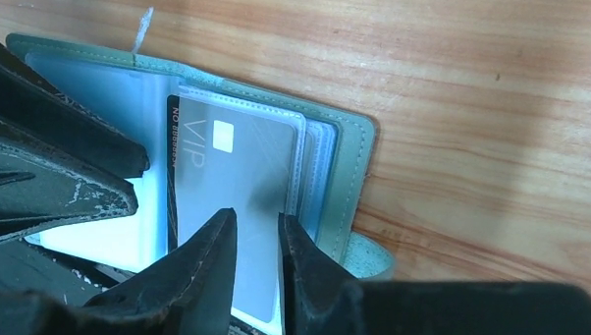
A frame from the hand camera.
- How far is point (x=45, y=149) located from point (x=14, y=84) in cm?
- 3.0 centimetres
- How much distance separates the camera from point (x=514, y=81) in cm?
- 11.4 centimetres
- Say the depth of point (x=430, y=159). (in cm)
- 13.1 centimetres
- Estimate the camera's range to point (x=253, y=224). (in cm)
- 15.9 centimetres
- Say the depth of point (x=45, y=149). (in cm)
- 13.2 centimetres
